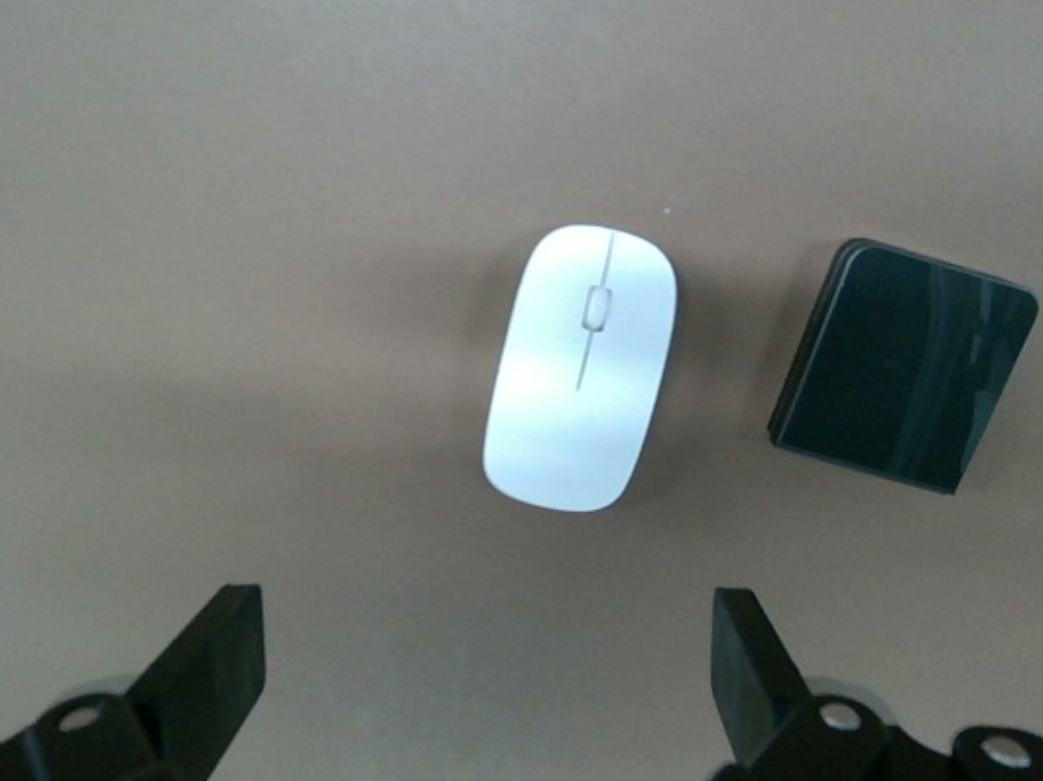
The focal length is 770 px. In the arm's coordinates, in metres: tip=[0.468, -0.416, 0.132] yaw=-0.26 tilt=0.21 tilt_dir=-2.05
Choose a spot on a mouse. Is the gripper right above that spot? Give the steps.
Mouse: at (585, 349)
Spot straight below the gripper: (524, 387)
Gap right in the picture ≈ 0.023 m
Gap up in the picture ≈ 0.015 m
Picture right, in the arm's axes = (cos(yaw), sin(yaw)) = (cos(-0.26), sin(-0.26)) = (0.966, -0.257)
Picture up, in the arm's axes = (-sin(yaw), cos(yaw)) = (0.257, 0.966)
Move = gap right × picture right + gap up × picture up = 0.023 × (0.966, -0.257) + 0.015 × (0.257, 0.966) = (0.026, 0.009) m
Goal = tip + move = (0.468, -0.416) + (0.026, 0.009) = (0.494, -0.407) m
Distance to move = √(0.026² + 0.009²) = 0.028 m
Lined up (within 0.02 m)? 0.028 ≥ 0.02, so no
